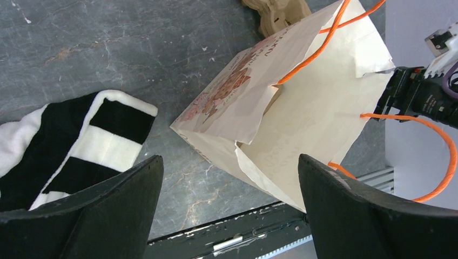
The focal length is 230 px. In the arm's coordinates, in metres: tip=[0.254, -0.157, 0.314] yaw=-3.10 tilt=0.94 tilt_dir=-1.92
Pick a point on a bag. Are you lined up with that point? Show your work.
Bag: at (323, 121)
Going straight down, the gripper lands at: (154, 135)
Gap right in the image ≈ 0.192 m
Gap up in the image ≈ 0.023 m
Image right, in the arm's axes = (cos(yaw), sin(yaw)) = (cos(-3.10), sin(-3.10)) = (-0.999, -0.042)
Image up, in the arm's axes = (-sin(yaw), cos(yaw)) = (0.042, -0.999)
Move = gap right × image right + gap up × image up = 0.192 × (-0.999, -0.042) + 0.023 × (0.042, -0.999) = (-0.191, -0.031) m
Target = tip + move = (0.254, -0.157) + (-0.191, -0.031) = (0.063, -0.188) m
Distance to move = √((-0.191)² + (-0.031)²) = 0.193 m
Lined up (within 0.02 m)? 0.193 ≥ 0.02, so no
